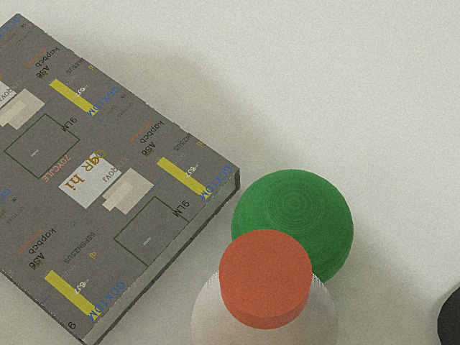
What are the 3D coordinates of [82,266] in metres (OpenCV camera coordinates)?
(-0.081, 0.052, 0.407)

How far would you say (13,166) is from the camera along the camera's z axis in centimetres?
43.8

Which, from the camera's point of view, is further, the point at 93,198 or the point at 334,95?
the point at 334,95

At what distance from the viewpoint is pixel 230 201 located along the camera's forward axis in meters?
0.452

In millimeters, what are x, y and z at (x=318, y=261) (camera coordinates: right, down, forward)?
(45, 46, 377)

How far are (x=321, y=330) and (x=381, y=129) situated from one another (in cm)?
23.0

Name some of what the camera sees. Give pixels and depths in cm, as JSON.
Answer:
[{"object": "ball", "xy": [300, 216], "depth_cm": 37.3}]

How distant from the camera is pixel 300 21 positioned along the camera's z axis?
517mm

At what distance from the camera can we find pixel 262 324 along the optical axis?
23.7cm

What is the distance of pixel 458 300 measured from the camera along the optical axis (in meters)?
0.407

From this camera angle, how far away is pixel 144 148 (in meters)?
0.441

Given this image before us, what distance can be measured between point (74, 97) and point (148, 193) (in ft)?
0.277

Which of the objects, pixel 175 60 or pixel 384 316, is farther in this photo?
pixel 175 60

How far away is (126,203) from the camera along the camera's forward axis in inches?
16.69

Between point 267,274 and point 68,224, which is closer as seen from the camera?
point 267,274

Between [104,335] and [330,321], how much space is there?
0.178 metres

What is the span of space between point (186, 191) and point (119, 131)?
0.059 meters

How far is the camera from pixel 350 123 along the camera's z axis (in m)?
0.475
